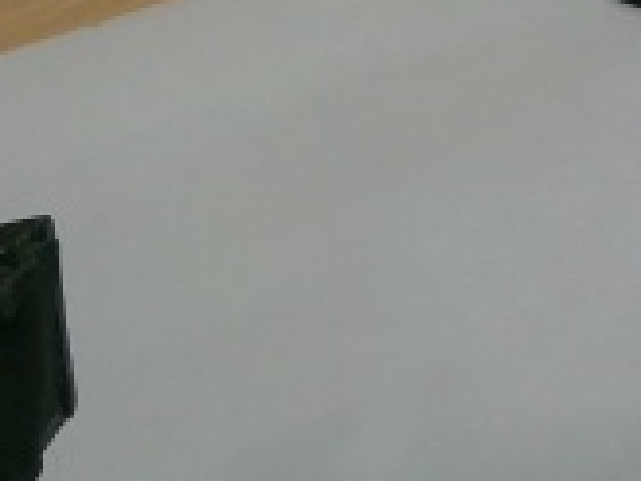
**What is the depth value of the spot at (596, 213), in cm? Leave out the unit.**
25.8

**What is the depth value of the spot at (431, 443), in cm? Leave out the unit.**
21.1

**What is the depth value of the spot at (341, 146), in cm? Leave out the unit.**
29.6

